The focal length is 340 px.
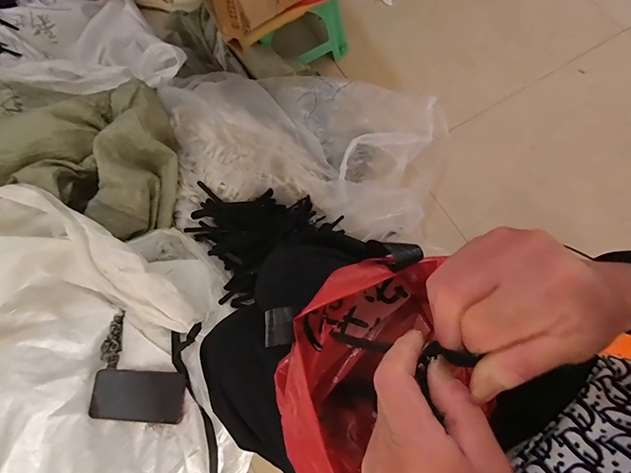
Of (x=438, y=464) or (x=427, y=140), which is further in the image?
(x=427, y=140)

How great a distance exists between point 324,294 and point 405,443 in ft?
0.474

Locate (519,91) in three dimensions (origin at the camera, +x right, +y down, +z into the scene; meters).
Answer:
(0.491, -0.350, 0.830)

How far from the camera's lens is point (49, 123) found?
23.80 inches

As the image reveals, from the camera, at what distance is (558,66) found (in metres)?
0.816

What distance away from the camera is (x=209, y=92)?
0.698m

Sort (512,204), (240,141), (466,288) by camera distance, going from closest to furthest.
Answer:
1. (466,288)
2. (240,141)
3. (512,204)

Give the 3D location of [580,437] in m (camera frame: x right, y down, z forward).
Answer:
(0.216, 0.164, 0.281)

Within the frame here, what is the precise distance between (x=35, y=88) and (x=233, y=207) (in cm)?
50.4

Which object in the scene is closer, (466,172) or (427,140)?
(427,140)

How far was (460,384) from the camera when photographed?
0.173m

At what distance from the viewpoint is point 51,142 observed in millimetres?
621

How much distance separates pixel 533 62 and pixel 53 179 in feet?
3.498

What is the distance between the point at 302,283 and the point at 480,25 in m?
0.887

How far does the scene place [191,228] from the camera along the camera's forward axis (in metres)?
0.690

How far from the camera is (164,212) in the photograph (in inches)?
27.54

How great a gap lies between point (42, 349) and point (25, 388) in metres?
0.063

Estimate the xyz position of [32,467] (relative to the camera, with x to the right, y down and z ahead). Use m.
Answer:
(-0.439, 0.360, 0.536)

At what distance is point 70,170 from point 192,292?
31.8cm

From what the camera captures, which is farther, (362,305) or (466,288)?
(362,305)

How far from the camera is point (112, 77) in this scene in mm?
798

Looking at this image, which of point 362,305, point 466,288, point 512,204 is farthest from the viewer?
point 512,204

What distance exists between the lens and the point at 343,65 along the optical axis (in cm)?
89.9
